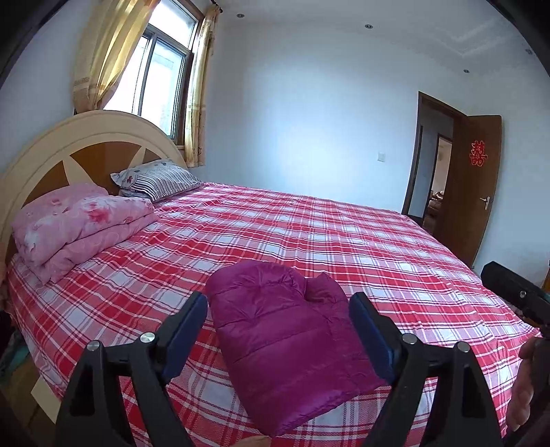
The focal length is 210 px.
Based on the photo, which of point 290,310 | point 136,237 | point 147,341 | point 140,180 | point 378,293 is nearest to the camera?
point 147,341

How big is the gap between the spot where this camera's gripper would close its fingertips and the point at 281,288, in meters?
0.245

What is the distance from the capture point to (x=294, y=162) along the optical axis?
229.9 cm

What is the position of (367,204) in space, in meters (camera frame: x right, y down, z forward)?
(1.101, -0.395, 2.375)

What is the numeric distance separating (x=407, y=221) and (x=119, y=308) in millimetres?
1517

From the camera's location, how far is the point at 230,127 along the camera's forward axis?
2.199 metres

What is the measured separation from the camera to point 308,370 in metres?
0.223

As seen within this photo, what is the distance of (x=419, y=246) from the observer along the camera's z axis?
84.7cm

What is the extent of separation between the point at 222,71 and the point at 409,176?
2.614 m

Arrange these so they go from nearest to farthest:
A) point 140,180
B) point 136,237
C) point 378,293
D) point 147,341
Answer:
1. point 147,341
2. point 378,293
3. point 136,237
4. point 140,180

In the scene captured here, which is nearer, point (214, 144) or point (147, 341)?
point (147, 341)

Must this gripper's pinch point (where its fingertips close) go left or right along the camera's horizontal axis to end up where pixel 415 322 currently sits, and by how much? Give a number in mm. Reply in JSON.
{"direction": "right", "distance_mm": 329}

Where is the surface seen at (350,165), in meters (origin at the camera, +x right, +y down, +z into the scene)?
(0.845, -0.814, 2.237)

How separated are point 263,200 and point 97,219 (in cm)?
93.8

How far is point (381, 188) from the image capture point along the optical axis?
228.4cm

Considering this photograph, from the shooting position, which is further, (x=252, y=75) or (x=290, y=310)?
(x=252, y=75)

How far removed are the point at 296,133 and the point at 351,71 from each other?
1055 mm

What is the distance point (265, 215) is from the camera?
3.282 feet

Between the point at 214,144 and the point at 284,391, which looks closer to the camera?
the point at 284,391

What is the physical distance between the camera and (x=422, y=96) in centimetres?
172.2

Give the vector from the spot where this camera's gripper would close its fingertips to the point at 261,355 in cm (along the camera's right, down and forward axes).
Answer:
(-2.0, 11.8, 11.2)

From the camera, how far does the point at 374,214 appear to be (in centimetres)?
130.8

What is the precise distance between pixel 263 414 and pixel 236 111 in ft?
8.481

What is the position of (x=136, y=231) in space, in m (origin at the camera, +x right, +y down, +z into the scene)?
(-0.515, -0.020, 0.656)

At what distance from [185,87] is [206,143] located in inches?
33.79

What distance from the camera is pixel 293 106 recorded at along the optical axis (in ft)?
6.694

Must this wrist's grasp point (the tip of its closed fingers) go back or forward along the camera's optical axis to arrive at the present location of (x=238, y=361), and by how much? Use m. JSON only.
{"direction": "forward", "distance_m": 0.112}
